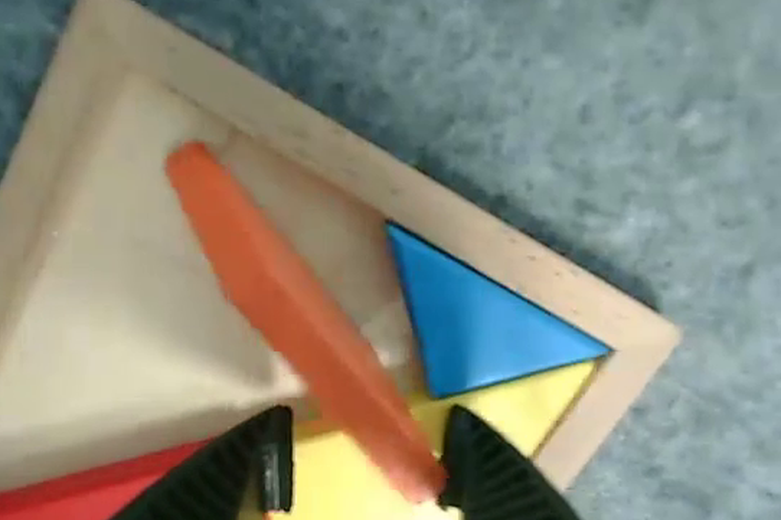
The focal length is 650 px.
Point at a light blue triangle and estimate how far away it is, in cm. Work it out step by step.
Position in the image: (480, 329)
Opposite edges: (436, 396), (499, 286)
Size in the image = √((499 - 436)² + (396 - 286)²) = 127 px
Real size ≈ 2.4 cm
Depth = focal length · real size / size in the image = 650 · 2.4 / 127 = 12.3 cm
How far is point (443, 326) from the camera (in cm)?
12.0
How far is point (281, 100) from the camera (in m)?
0.110
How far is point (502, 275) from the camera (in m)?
0.117
